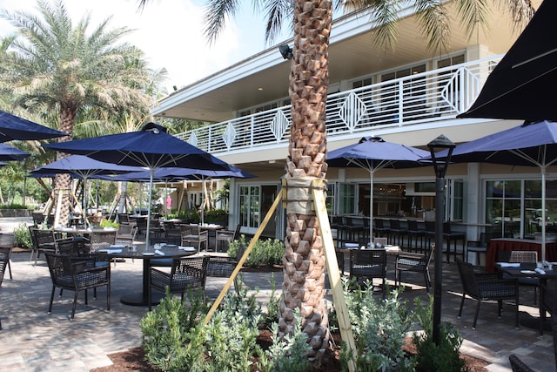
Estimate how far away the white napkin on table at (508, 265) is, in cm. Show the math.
Endpoints: (496, 263), (520, 264)
Physical size ≈ 35.9 cm
Size in pixels = √((520 - 496)² + (264 - 263)²) = 24 px
Focal length ≈ 440 px
Distance = focal length · physical size / size in pixels = 440 · 35.9 / 24 = 658.2 cm
